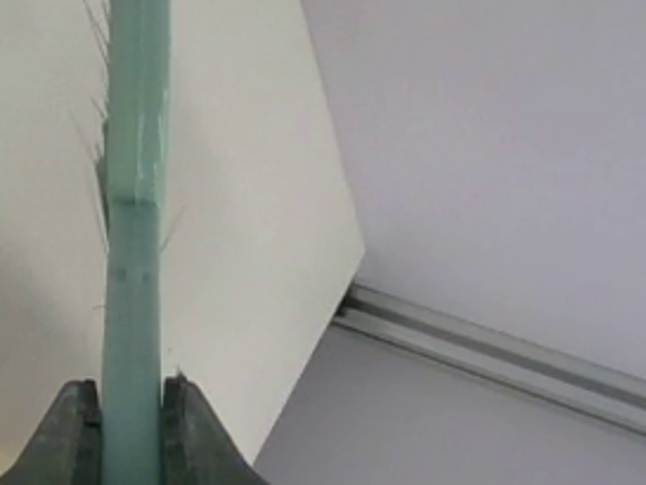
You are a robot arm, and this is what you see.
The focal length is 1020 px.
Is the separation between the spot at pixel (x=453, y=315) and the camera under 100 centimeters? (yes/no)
yes
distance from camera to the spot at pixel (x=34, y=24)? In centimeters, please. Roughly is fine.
It's 35 centimeters away.
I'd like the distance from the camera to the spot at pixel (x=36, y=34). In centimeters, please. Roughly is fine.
About 35 centimeters.
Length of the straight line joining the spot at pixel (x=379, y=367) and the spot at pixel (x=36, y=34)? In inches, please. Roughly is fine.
About 18 inches.
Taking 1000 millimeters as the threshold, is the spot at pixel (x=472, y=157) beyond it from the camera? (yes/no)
no
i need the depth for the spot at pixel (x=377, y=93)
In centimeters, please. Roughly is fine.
Close to 57 centimeters.
